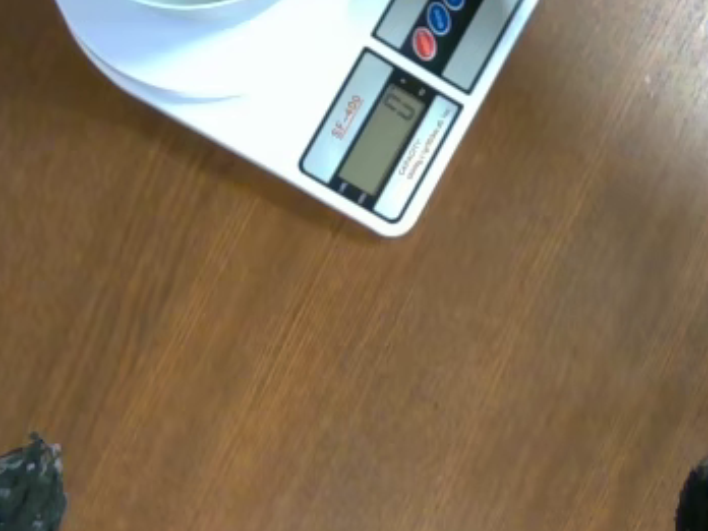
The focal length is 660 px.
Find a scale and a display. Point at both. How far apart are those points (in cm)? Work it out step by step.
Scale: at (336, 84), depth: about 31.5 cm
Display: at (401, 110), depth: about 31.9 cm
Offset in the image plane: about 3.3 cm
Depth offset = 31.9 - 31.5 = 0.4 cm
Distance = sqrt(offset in the image plane^2 + depth offset^2) = sqrt(3.3^2 + 0.4^2) = 3.3 cm
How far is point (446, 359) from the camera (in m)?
0.330
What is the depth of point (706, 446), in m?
0.331
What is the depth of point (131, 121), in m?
0.334
